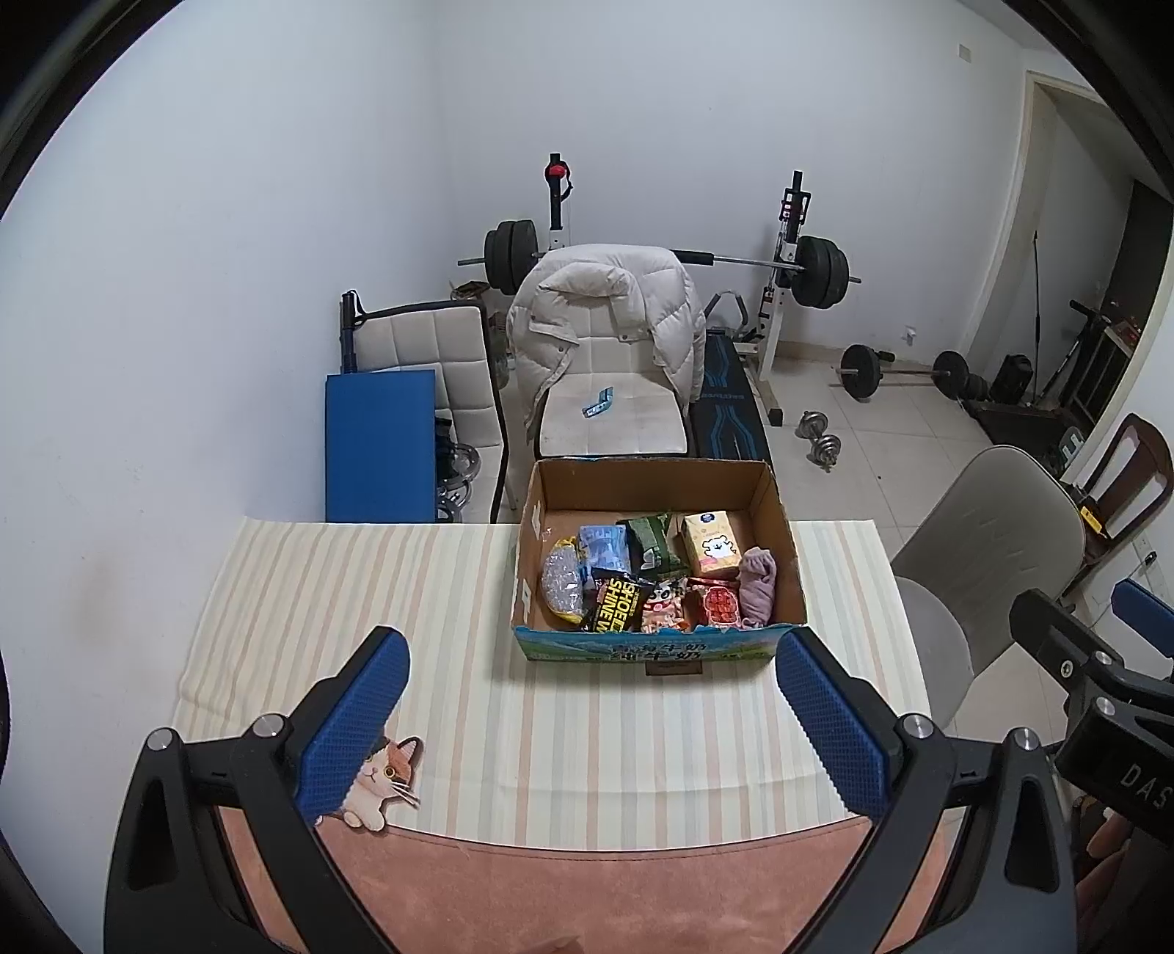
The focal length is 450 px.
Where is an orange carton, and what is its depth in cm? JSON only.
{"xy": [709, 544], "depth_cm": 59.0}
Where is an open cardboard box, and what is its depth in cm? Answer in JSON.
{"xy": [655, 646], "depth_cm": 48.4}
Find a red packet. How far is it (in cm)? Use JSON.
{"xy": [721, 604], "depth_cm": 54.5}
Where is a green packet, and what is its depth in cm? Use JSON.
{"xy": [648, 540], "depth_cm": 60.4}
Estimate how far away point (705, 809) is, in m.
0.41
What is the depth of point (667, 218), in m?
1.72
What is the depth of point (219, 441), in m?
0.62
